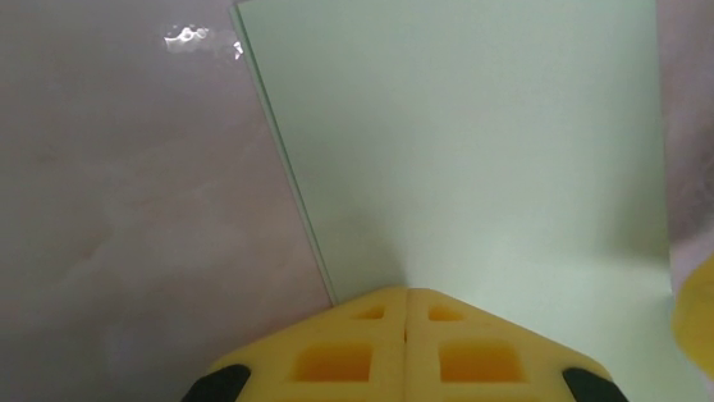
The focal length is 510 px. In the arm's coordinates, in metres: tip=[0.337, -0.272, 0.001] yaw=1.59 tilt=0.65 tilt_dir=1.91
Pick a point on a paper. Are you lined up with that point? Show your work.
Paper: pixel (462, 92)
Spot straight below the gripper: (405, 313)
Gap right in the image ≈ 0.004 m
Gap up in the image ≈ 0.043 m
Image right, in the arm's axes = (cos(yaw), sin(yaw)) = (cos(1.59), sin(1.59)) = (-0.019, 1.000)
Image up, in the arm's axes = (-sin(yaw), cos(yaw)) = (-1.000, -0.019)
Move = gap right * image right + gap up * image up = 0.004 * (-0.019, 1.000) + 0.043 * (-1.000, -0.019) = (-0.043, 0.003) m
New position = tip + move = (0.337, -0.272) + (-0.043, 0.003) = (0.294, -0.269) m
Length of the move = sqrt((-0.043)^2 + 0.003^2) = 0.043 m
Lined up (within 0.02 m)? 0.043 >= 0.02, so no
